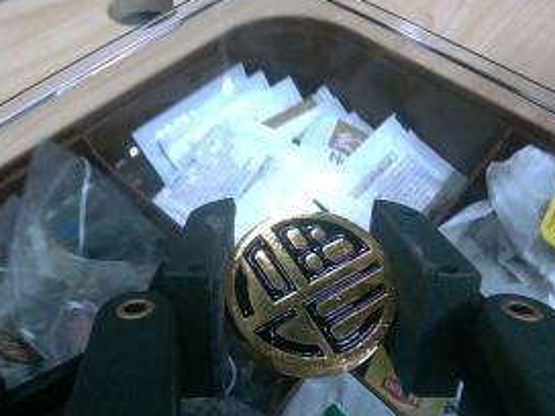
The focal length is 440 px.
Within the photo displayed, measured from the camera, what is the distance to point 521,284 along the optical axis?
6.74 inches

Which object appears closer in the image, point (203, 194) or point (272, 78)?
point (203, 194)

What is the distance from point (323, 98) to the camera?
239mm

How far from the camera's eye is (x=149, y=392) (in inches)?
2.14

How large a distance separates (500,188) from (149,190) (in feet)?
0.48

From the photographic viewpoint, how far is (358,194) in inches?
7.77

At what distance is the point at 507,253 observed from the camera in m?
0.18

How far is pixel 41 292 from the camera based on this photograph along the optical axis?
0.451ft

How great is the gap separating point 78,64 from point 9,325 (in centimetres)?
21.5

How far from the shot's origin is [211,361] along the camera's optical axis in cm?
7.6

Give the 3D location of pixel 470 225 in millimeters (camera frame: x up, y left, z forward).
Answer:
(-7, -72, 167)

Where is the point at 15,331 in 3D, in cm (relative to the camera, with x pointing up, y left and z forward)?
(-3.8, 8.0, 13.0)

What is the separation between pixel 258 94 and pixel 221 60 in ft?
0.08

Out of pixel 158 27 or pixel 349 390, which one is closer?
pixel 349 390

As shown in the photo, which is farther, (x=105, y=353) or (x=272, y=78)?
(x=272, y=78)

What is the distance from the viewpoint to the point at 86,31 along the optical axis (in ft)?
1.04

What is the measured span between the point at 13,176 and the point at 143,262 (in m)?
0.06

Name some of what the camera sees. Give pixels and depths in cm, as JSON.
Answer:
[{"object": "round black-and-gold knob", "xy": [311, 292], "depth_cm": 9.0}]
